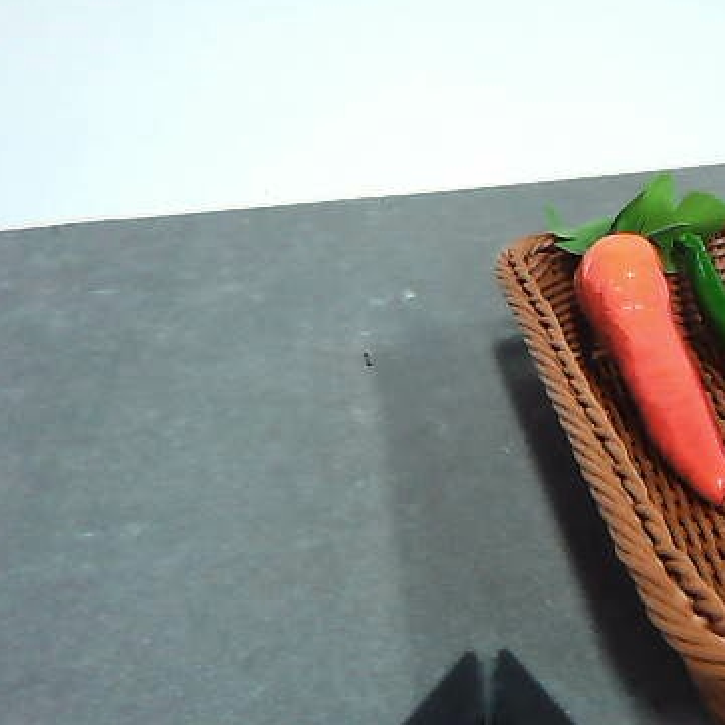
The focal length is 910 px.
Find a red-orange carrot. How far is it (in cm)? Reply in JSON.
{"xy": [623, 290], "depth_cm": 38.6}
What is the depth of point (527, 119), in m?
0.725
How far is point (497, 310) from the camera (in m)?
0.531
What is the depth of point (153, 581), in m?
0.336
